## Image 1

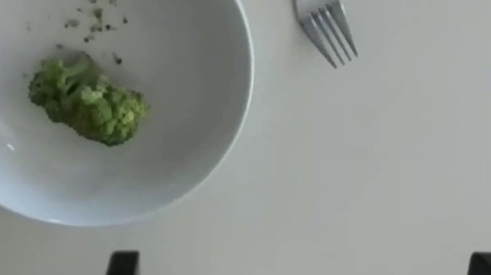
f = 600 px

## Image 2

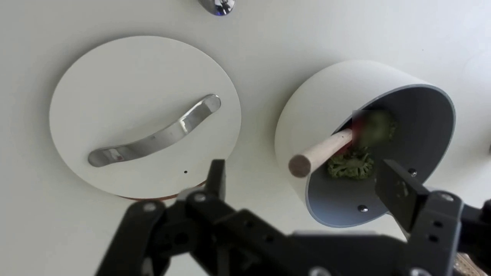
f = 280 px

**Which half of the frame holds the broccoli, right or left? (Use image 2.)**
right

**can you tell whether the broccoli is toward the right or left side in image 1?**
left

